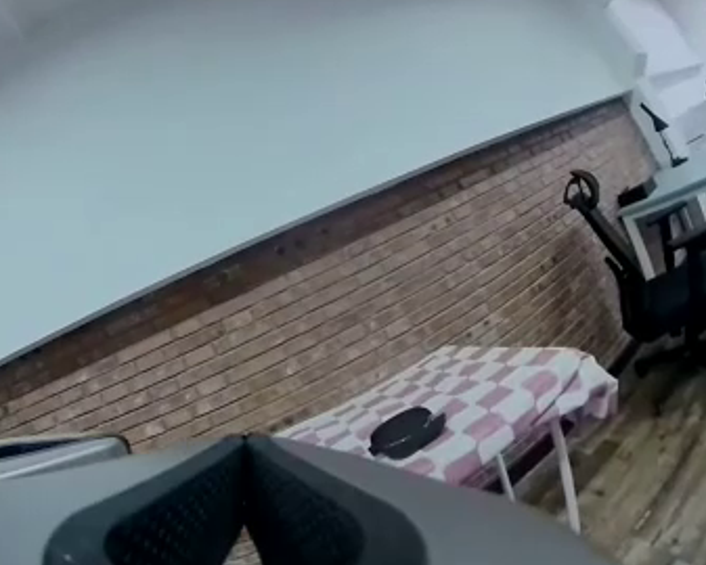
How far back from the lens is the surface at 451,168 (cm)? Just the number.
148.6
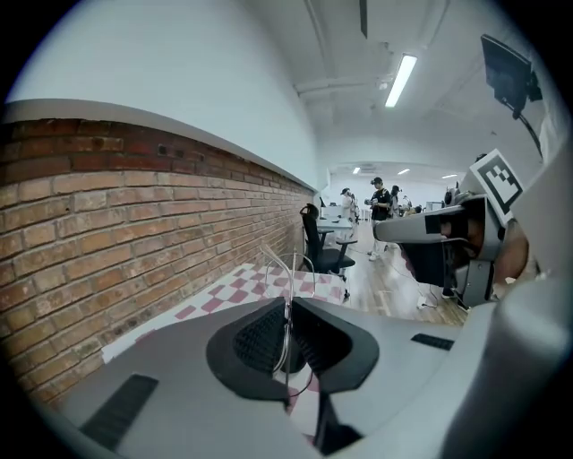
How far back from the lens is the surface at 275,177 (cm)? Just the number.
127.6
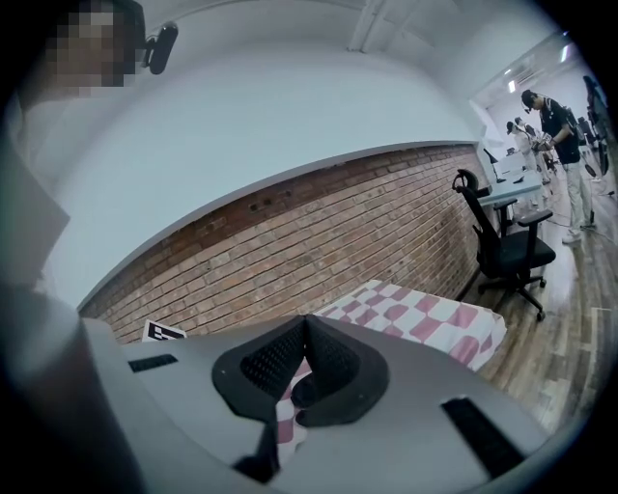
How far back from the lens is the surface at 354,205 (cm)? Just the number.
79.2
